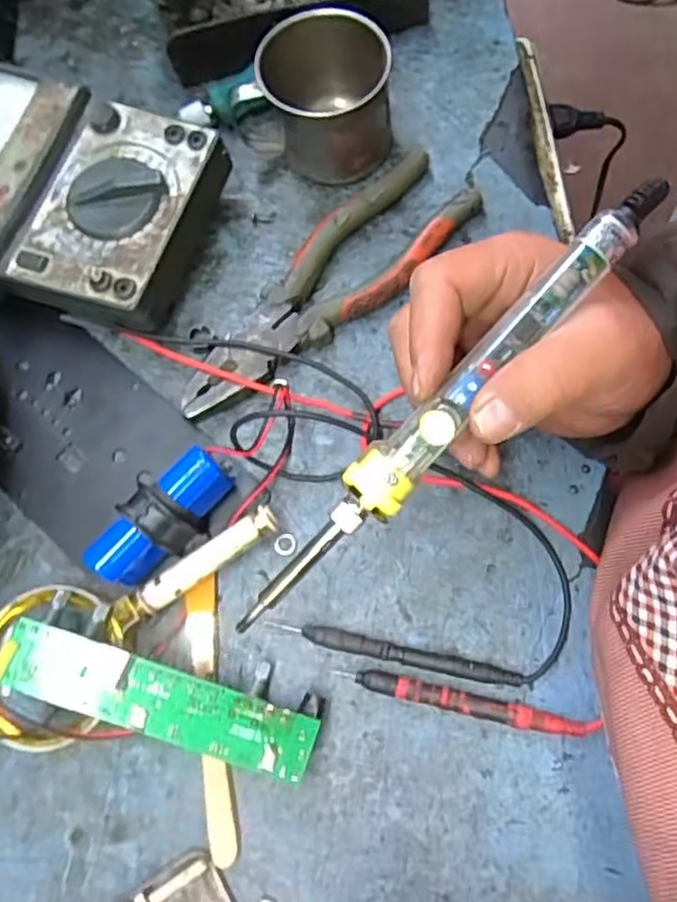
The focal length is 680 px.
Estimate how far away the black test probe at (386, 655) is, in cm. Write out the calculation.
Opposite edges: (274, 625), (531, 683)
Physical span across the line of sight ≈ 12.0 cm
Apparent span = √((531 − 274)² + (683 − 625)²) = 263 px
Depth = focal length × physical span / apparent span = 680 × 12.0 / 263 = 31.0 cm
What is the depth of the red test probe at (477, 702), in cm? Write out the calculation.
Opposite edges: (355, 678), (596, 733)
Physical span across the line of sight ≈ 11.0 cm
Apparent span = √((596 − 355)² + (733 − 678)²) = 247 px
Depth = focal length × physical span / apparent span = 680 × 11.0 / 247 = 30.3 cm
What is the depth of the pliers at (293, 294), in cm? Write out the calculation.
Opposite edges: (429, 166), (182, 414)
Physical span across the line of sight ≈ 18.8 cm
Apparent span = √((429 − 182)² + (414 − 166)²) = 350 px
Depth = focal length × physical span / apparent span = 680 × 18.8 / 350 = 36.5 cm
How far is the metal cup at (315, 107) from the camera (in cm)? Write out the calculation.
Opposite edges: (329, 6), (329, 186)
Physical span across the line of sight ≈ 9.9 cm
Apparent span = 186 − 6 = 180 px
Depth = focal length × physical span / apparent span = 680 × 9.9 / 180 = 37.4 cm
